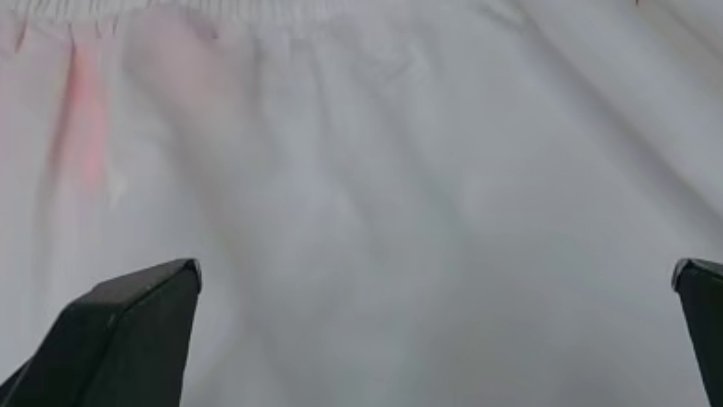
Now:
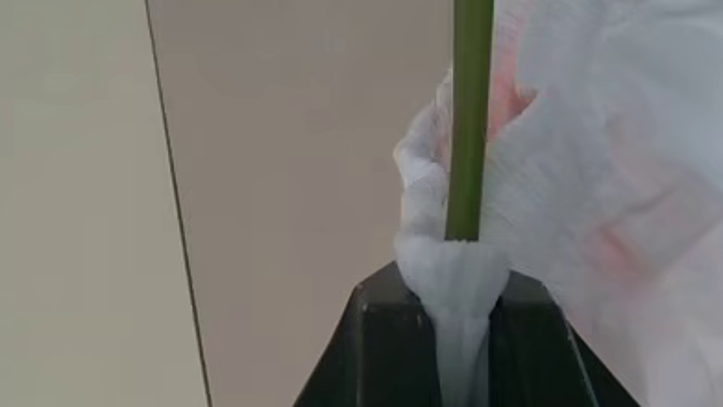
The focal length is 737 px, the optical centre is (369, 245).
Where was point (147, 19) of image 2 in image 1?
out of view
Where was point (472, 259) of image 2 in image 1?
moved
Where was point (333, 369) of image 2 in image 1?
on the gripper
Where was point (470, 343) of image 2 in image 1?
moved
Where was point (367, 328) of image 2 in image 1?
on the gripper
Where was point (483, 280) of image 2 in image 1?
moved
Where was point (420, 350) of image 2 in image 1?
on the gripper
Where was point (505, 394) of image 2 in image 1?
on the gripper
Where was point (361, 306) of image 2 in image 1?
on the gripper
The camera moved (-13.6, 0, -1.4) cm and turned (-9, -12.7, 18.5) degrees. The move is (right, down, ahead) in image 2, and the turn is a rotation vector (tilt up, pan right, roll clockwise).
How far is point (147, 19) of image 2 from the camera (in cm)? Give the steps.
Match in image 1: out of view, so can't triangulate
Depth: about 37.9 cm
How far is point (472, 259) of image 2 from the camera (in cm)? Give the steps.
Match in image 1: it moved, so can't triangulate
Depth: about 7.6 cm
